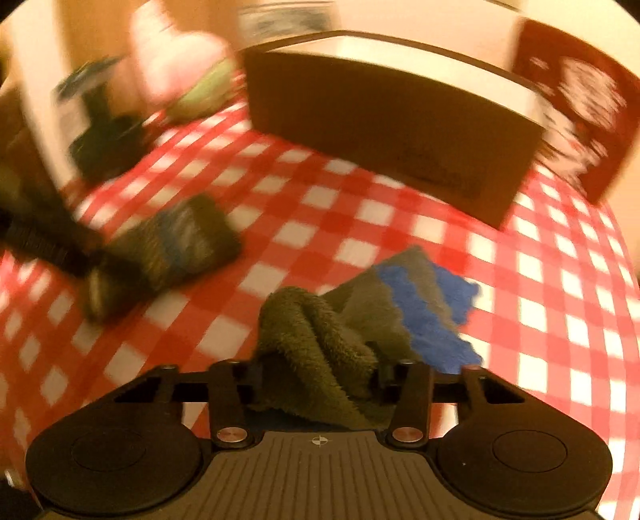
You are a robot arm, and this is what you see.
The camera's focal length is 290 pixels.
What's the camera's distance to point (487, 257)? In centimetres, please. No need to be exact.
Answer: approximately 24 centimetres
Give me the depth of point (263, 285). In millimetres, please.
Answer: approximately 216 millimetres
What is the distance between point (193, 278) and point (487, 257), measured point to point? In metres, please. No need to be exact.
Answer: approximately 0.25 metres
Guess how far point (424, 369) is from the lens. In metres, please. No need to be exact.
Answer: approximately 0.09 metres
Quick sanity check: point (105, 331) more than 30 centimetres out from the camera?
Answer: no
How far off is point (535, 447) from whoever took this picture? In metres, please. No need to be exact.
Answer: approximately 0.04 metres
